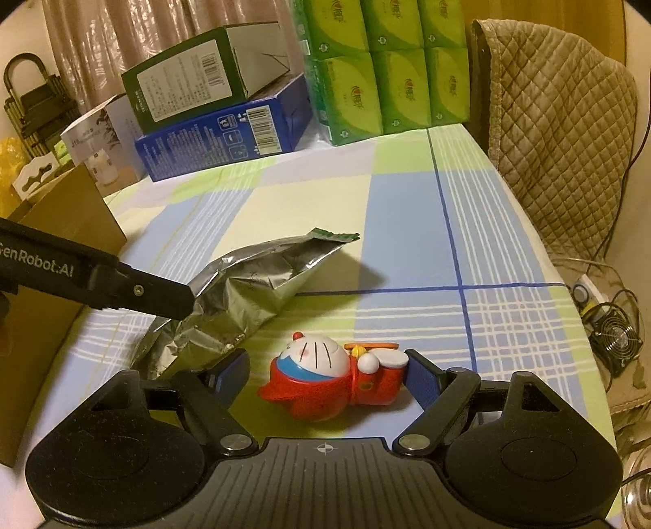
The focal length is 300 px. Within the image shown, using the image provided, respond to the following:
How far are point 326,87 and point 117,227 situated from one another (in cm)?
33.3

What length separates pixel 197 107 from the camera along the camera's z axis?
37.0cm

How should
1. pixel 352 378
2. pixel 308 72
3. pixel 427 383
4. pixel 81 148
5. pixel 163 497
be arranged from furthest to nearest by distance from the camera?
1. pixel 81 148
2. pixel 308 72
3. pixel 352 378
4. pixel 427 383
5. pixel 163 497

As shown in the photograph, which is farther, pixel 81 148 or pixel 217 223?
pixel 81 148

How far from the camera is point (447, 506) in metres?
0.038

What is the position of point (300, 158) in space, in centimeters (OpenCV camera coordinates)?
(-3.3, -17.2, 39.7)

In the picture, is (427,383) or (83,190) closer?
(427,383)

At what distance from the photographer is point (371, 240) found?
255 millimetres

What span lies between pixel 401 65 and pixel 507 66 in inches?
8.46

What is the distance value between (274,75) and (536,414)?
583 millimetres

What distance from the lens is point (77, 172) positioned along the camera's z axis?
254 mm

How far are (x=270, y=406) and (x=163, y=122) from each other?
455 mm

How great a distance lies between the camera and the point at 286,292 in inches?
7.37

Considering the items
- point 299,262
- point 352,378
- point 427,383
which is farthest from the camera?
point 299,262

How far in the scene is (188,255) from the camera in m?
0.294

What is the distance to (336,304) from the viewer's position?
21.6cm

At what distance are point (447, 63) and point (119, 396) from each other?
511mm

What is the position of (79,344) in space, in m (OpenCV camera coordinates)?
(-0.255, 0.064, 0.236)

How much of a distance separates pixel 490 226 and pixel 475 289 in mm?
79

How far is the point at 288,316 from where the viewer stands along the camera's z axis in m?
0.216

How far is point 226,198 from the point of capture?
359 millimetres

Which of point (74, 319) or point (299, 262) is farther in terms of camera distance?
point (74, 319)

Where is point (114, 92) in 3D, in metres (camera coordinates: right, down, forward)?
(-1.194, -1.082, 1.167)
